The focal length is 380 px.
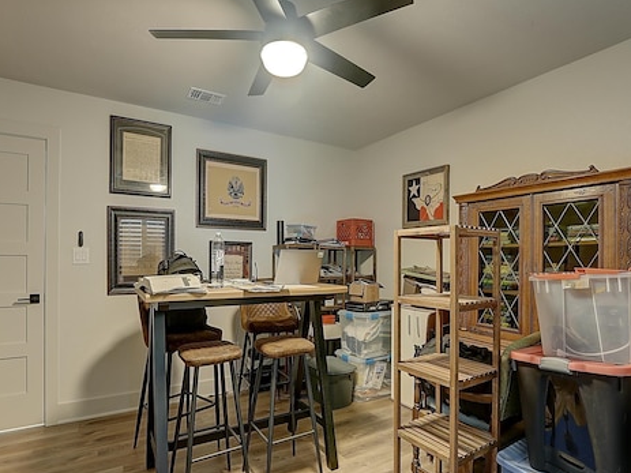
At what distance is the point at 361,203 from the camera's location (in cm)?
431

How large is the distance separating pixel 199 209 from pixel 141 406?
176cm

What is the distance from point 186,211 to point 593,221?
3.04 meters

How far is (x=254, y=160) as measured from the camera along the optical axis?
3.81 metres

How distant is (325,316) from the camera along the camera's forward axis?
3.64 metres

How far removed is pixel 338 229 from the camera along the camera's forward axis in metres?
4.22

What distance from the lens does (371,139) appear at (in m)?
4.12

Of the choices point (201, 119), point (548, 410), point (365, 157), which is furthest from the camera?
point (365, 157)

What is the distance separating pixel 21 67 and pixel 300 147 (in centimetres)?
235

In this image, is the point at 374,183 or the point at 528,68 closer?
the point at 528,68

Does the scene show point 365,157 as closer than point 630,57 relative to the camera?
No

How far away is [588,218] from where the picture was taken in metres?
1.96

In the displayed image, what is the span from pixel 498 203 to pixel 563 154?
64 cm

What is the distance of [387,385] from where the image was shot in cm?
353

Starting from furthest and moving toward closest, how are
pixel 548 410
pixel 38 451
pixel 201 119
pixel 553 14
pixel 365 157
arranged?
pixel 365 157
pixel 201 119
pixel 38 451
pixel 553 14
pixel 548 410

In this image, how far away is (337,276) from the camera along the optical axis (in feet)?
12.6

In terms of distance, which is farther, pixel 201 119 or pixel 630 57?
pixel 201 119

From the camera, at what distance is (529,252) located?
2.18 m

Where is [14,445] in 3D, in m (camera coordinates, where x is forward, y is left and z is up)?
(2.54, 2.06, -1.43)

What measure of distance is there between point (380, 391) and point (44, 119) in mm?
3590

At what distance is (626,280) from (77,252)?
3.47 meters

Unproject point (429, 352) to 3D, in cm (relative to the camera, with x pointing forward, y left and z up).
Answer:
(231, -72, -73)

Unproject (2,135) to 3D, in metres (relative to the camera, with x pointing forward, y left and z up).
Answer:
(2.85, 2.29, 0.73)
